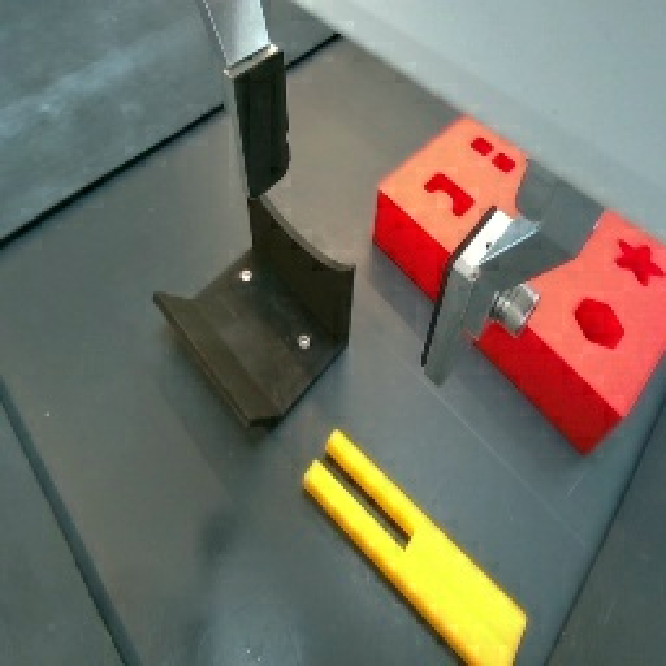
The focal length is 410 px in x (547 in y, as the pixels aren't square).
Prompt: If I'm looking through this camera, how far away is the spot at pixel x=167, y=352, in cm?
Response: Roughly 34.2 centimetres from the viewpoint.

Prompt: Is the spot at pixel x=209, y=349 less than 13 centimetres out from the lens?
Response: No

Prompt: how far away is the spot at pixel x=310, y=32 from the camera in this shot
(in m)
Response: It's about 0.553 metres away.

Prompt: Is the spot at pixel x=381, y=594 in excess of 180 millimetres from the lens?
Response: Yes

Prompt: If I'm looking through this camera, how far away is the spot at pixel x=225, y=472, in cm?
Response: Somewhere near 29.8 centimetres.

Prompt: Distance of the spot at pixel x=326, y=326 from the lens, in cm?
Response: Looks like 34.8 centimetres.

